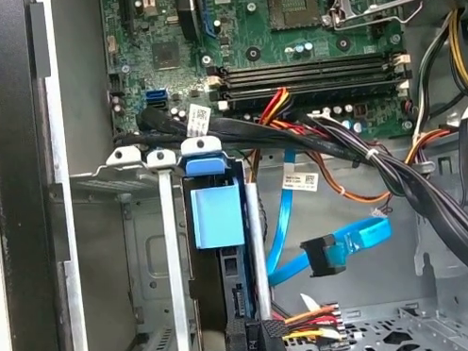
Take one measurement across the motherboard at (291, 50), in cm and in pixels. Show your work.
True size ≈ 24.1 cm
Edges: (107, 50), (402, 50)
Size in the image = 402 − 107 = 295 px
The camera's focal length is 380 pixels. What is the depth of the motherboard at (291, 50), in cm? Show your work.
Depth = focal length × true size / size in the image = 380 × 24.1 / 295 = 31.0 cm
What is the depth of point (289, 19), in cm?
30.8
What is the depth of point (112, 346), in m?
0.237
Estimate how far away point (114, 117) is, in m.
0.306
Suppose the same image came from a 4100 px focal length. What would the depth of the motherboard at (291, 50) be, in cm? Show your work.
Depth = focal length × true size / size in the image = 4100 × 24.1 / 295 = 334.9 cm
